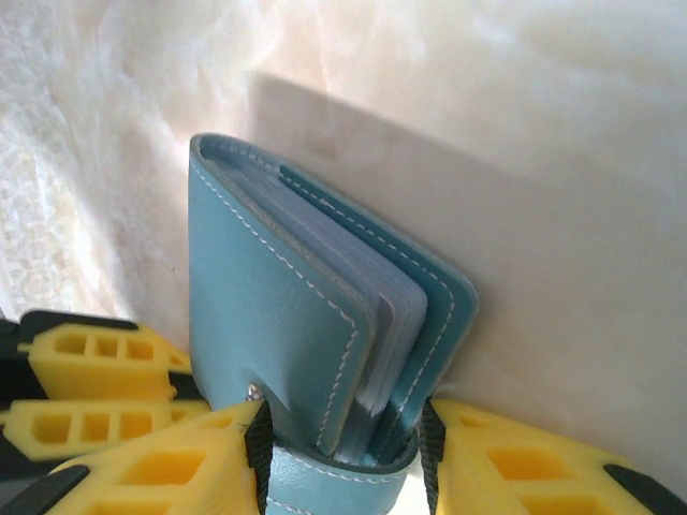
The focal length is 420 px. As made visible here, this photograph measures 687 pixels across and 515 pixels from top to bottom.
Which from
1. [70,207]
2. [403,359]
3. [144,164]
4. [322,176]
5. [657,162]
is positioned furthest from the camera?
[70,207]

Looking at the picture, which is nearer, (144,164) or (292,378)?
(292,378)

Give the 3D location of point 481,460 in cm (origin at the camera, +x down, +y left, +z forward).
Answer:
(3.1, -2.1, 6.5)

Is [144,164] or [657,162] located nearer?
[657,162]

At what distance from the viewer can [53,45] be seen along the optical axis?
211 mm

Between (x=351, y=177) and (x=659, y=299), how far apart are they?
65 mm

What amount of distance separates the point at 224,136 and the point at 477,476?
0.300ft

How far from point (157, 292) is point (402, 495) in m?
0.135

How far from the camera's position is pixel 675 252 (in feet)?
0.205

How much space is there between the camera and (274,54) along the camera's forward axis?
4.31 inches

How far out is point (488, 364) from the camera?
0.087 meters

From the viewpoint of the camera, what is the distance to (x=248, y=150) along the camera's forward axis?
0.349 feet

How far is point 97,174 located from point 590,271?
0.219m

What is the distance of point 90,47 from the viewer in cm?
18.3

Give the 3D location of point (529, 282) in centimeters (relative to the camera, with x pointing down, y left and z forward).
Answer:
(0.4, -3.5, 7.8)

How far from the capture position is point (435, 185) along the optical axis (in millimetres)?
87

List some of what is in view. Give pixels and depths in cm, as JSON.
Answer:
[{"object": "covers", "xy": [269, 311], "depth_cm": 9.2}]

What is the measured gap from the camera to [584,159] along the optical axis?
68 mm
